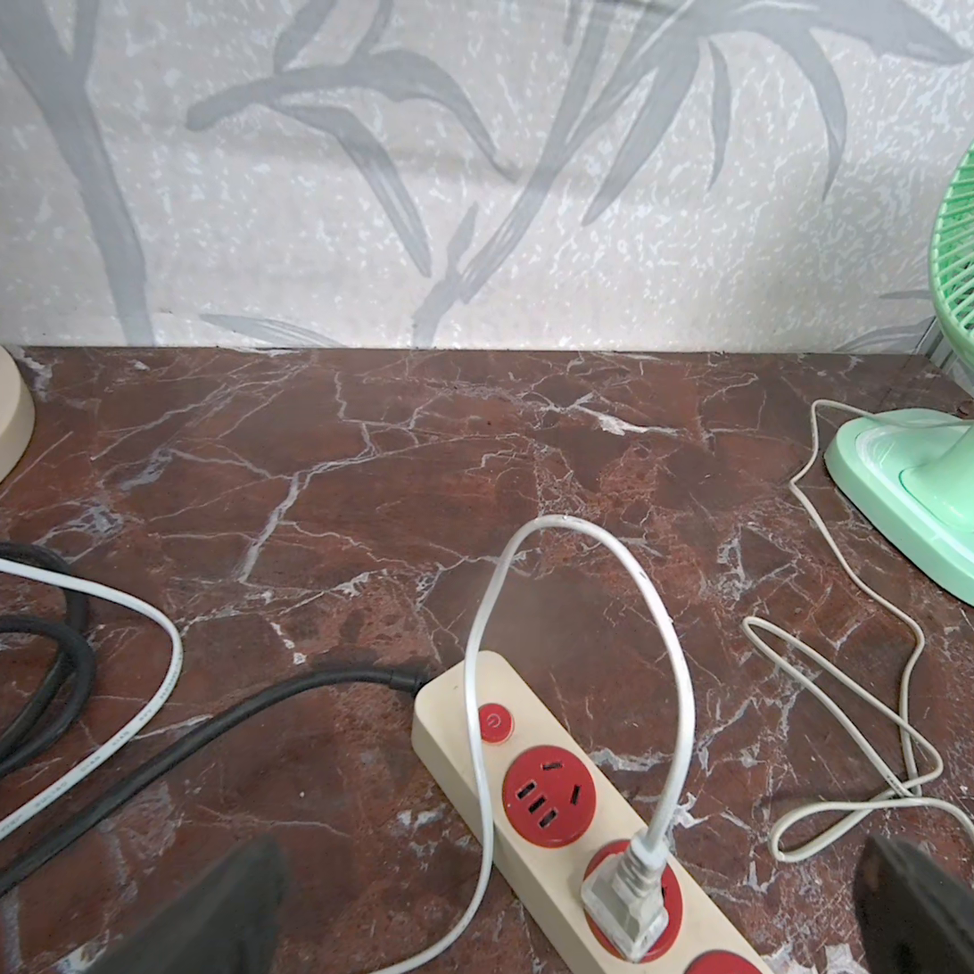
| the red button at (495, 723) side relative to gripper (left/right) | left |
| tool tip to the red button at (495, 723) along axis (inches) | 5.0 |
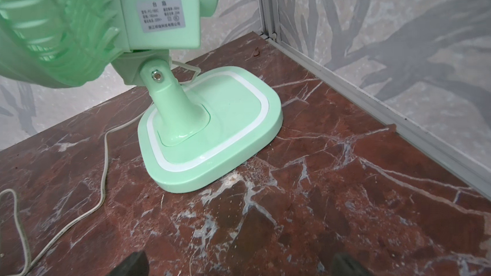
| the green desk fan at (56, 18) side relative to gripper (left/right) | left |
| tool tip to the green desk fan at (56, 18) along axis (inches) | 2.3 |
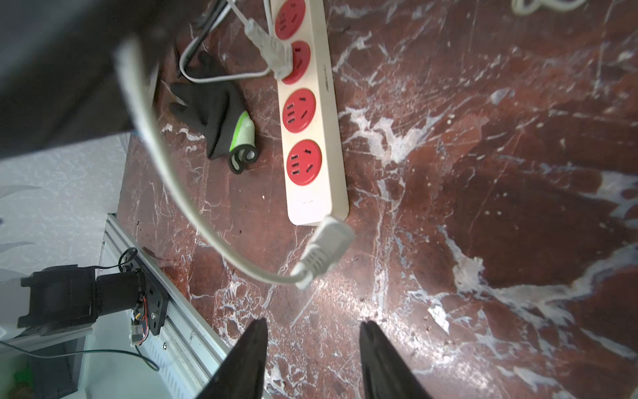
| the black glove at (221, 114) side relative to gripper (left/right) | left |
| tool tip to the black glove at (221, 114) along axis (inches) | 9.7 |
